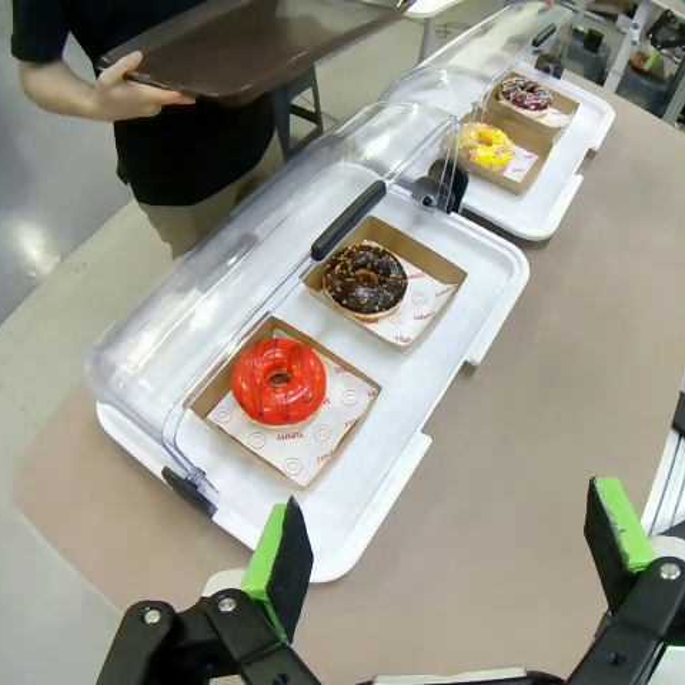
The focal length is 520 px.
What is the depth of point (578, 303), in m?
0.632
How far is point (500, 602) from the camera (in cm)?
44.5
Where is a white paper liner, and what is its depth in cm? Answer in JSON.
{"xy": [297, 450], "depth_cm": 48.4}
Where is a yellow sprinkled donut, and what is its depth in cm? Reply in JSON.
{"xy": [484, 146], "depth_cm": 71.5}
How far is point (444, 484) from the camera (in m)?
0.497
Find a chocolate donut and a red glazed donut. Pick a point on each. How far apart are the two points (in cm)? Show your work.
Chocolate donut: pixel (364, 278), depth ~ 56.8 cm
Red glazed donut: pixel (278, 374), depth ~ 49.6 cm
Difference in the image plane ~ 13.0 cm
Depth difference = 56.8 - 49.6 = 7.2 cm
Total distance = sqrt(difference in the image plane**2 + depth difference**2) = sqrt(13.0**2 + 7.2**2) = 14.9 cm
